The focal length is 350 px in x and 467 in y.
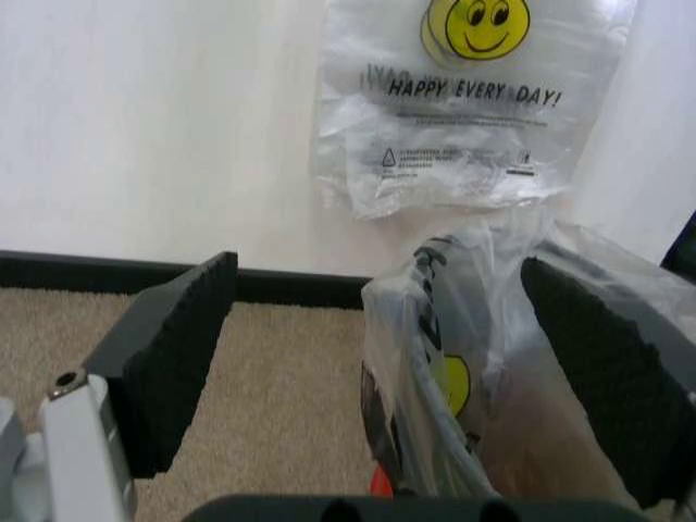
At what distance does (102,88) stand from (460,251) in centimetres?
43.7

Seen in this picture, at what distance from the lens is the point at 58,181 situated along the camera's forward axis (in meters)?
0.468

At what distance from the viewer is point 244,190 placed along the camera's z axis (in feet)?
1.644

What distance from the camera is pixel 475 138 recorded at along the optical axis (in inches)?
17.64

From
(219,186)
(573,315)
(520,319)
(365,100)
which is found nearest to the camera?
(573,315)

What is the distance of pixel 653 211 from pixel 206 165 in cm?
72.8

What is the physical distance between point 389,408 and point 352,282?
350 millimetres

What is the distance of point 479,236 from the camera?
0.292 metres

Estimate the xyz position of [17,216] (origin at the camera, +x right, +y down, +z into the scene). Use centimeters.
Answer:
(-46.0, -4.8, 48.7)

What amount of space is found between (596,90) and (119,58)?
564 mm

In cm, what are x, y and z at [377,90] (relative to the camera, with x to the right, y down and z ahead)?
(3.5, -14.3, 39.0)

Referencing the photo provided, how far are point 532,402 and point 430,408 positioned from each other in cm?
17.5

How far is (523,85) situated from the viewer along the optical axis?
0.427 metres

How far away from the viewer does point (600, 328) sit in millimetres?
90

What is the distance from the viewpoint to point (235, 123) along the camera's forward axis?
455 millimetres

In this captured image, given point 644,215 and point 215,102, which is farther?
point 644,215

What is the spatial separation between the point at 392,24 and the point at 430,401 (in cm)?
29.5

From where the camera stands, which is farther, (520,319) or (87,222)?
(87,222)

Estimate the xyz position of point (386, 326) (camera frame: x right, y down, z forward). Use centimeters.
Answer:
(2.9, 3.5, 25.9)

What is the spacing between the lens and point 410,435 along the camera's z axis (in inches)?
8.84

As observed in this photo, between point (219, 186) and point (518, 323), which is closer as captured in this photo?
point (518, 323)

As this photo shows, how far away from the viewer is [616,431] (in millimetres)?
85

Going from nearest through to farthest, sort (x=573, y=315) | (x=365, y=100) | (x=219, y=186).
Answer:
1. (x=573, y=315)
2. (x=365, y=100)
3. (x=219, y=186)
